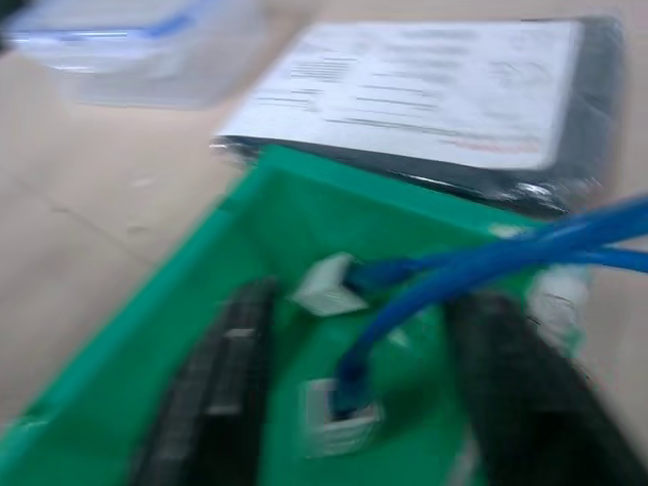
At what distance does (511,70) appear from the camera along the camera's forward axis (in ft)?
0.703

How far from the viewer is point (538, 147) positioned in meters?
0.176

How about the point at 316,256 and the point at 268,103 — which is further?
the point at 268,103

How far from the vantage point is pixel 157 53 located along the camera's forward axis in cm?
26.8

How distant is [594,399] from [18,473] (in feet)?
0.457

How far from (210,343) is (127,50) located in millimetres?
281

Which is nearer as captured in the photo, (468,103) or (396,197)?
(396,197)

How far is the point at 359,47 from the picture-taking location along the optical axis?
0.264 m

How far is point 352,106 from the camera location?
22.3 centimetres

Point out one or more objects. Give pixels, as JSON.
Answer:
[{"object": "blue cable", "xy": [479, 265]}]

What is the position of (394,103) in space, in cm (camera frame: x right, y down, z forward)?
(3.8, -7.5, 21.6)

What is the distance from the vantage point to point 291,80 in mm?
258

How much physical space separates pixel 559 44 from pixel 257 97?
174 millimetres

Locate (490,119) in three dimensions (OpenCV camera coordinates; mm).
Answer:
(78, -58, 189)

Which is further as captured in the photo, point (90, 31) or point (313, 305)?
point (90, 31)

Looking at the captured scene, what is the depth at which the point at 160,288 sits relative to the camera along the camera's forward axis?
135mm

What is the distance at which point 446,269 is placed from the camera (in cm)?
8.2

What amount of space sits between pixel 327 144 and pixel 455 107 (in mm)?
66
